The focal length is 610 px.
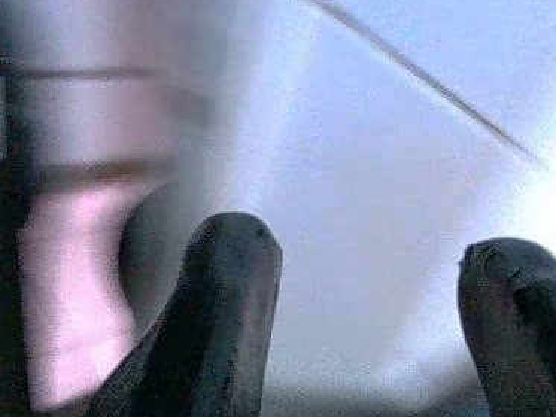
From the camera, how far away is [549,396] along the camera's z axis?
0.066m

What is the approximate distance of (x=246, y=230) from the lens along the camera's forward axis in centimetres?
9.1

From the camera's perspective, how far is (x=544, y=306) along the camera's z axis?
73 mm

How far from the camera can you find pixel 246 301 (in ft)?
0.243

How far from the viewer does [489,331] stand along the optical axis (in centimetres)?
8.6

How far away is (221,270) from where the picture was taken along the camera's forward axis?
7.6cm
